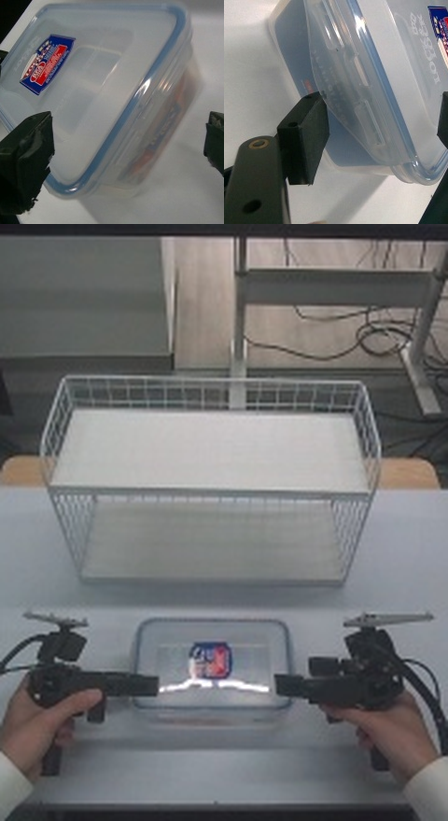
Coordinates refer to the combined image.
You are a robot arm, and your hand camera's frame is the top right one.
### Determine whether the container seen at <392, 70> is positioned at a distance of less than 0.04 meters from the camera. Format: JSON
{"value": false}

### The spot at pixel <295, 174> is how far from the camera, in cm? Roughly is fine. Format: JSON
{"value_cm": 8}

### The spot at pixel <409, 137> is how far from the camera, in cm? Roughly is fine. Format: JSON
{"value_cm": 8}

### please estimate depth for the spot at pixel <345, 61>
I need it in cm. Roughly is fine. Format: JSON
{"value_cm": 8}

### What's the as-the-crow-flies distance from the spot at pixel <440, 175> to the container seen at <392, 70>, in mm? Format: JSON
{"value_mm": 53}

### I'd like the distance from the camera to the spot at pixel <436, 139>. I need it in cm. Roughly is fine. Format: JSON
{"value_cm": 9}

